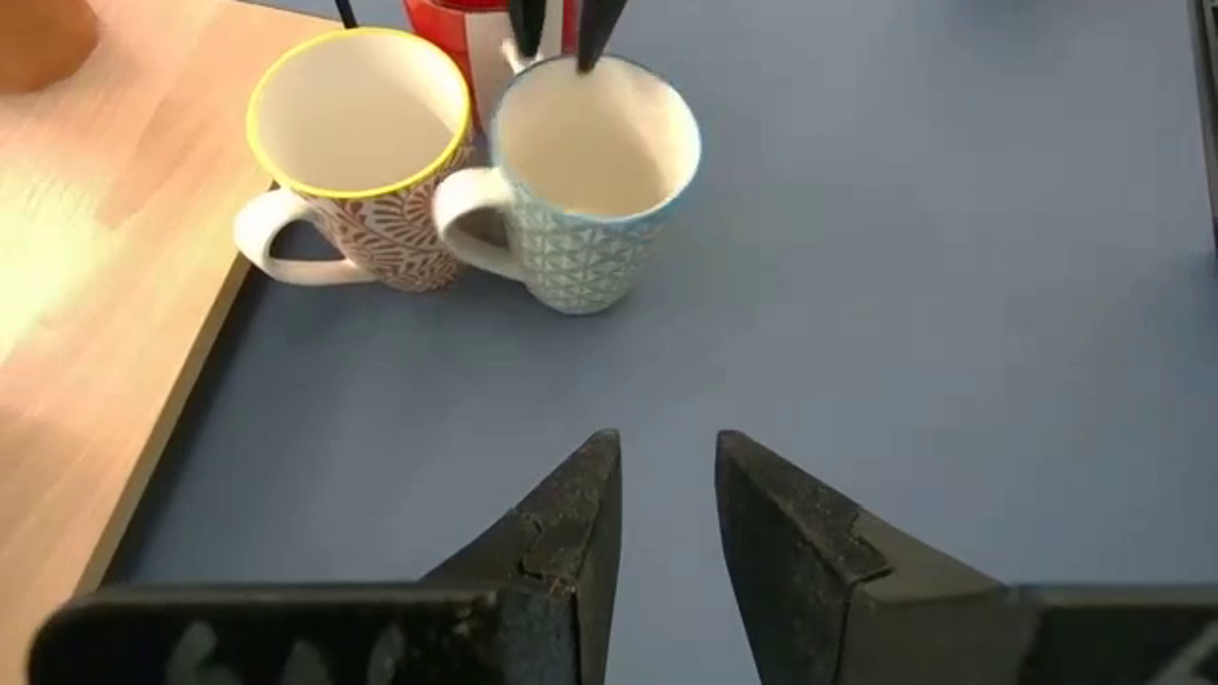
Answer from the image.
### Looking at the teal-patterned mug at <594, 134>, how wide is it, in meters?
0.077 meters.

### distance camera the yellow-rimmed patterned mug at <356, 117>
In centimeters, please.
27.0 centimeters.

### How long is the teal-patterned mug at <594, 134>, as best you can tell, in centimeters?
11.3 centimeters.

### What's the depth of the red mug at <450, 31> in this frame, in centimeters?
28.2 centimeters.

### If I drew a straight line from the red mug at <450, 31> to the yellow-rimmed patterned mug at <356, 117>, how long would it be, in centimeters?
5.9 centimeters.

